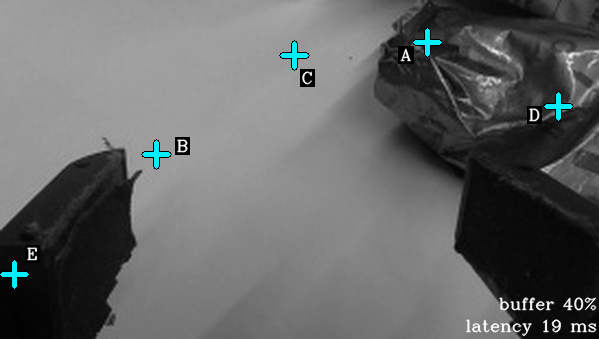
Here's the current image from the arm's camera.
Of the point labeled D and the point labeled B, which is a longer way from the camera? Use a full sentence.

Of the point labeled D and the point labeled B, the one farther from the camera is the point labeled B.

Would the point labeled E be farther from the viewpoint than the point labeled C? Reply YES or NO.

NO

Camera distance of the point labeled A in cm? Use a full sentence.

Looking through the camera, the point labeled A is about 15.2 cm away.

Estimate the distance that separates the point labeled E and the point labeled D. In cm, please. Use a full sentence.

The distance separating the point labeled E and the point labeled D is roughly 12.9 cm.

